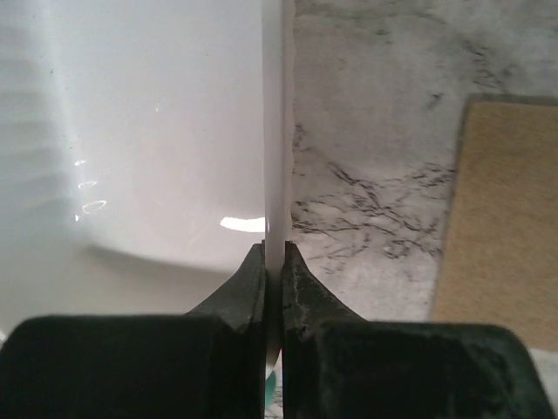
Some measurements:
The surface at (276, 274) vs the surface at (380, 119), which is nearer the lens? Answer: The surface at (276, 274).
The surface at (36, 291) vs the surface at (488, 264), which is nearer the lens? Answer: The surface at (36, 291).
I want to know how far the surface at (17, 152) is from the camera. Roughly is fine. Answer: 19 centimetres.
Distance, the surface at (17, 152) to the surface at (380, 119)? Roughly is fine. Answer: 21 centimetres.
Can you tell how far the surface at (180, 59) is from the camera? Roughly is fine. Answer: 17 centimetres.
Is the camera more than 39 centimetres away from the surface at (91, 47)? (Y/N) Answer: N.
